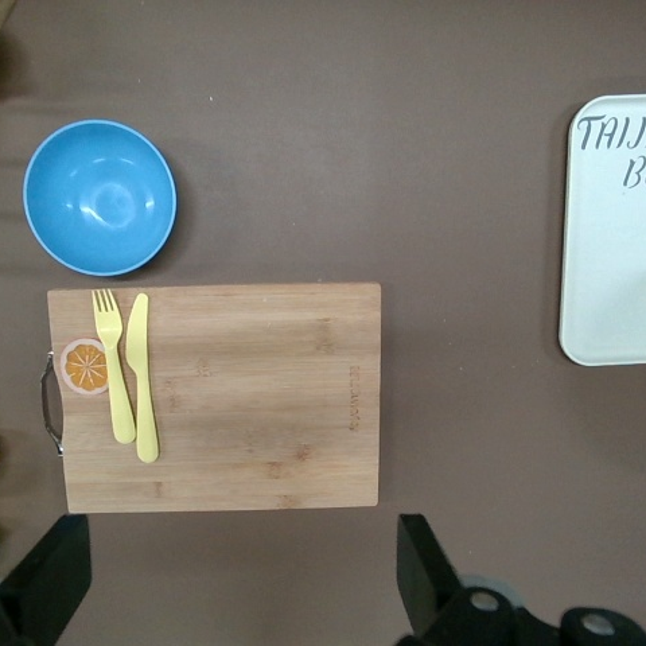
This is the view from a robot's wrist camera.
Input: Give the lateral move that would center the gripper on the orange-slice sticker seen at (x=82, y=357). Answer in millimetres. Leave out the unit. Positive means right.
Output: -186
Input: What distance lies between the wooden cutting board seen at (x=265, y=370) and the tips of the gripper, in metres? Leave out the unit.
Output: 0.368
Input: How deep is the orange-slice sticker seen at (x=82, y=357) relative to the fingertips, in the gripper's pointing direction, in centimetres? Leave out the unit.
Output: 36.1
